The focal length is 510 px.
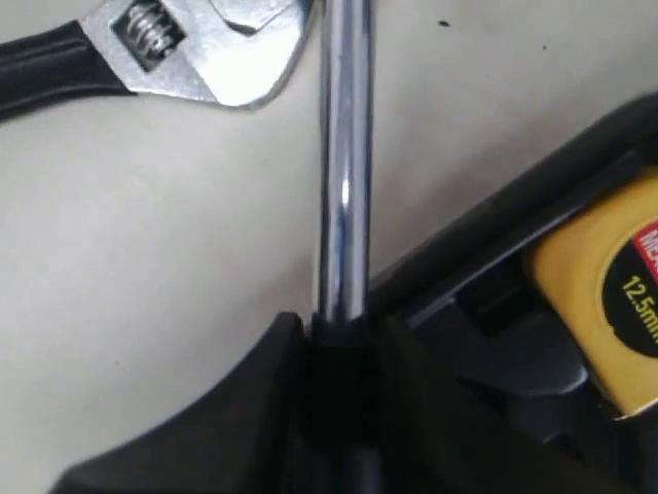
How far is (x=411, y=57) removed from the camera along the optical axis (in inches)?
6.00

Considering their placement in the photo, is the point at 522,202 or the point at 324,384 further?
the point at 522,202

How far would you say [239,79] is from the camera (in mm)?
142

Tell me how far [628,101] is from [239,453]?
5.91 inches

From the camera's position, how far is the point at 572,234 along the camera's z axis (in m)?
0.130

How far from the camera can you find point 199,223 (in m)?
0.155

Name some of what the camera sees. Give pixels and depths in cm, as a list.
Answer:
- hammer (344, 154): 11.2 cm

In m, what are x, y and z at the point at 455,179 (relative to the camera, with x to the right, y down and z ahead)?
(0.039, -0.015, 0.157)

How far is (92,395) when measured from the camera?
162 millimetres

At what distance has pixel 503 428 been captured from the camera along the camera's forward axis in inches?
2.81

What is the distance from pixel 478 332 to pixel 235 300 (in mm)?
73

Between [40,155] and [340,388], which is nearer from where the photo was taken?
[340,388]

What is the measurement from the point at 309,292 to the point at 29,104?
3.83 inches

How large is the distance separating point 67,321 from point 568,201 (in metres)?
0.149

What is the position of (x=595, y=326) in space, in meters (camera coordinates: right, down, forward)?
(0.069, 0.025, 0.131)

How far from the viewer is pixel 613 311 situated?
130 mm

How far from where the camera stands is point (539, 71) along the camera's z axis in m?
0.156
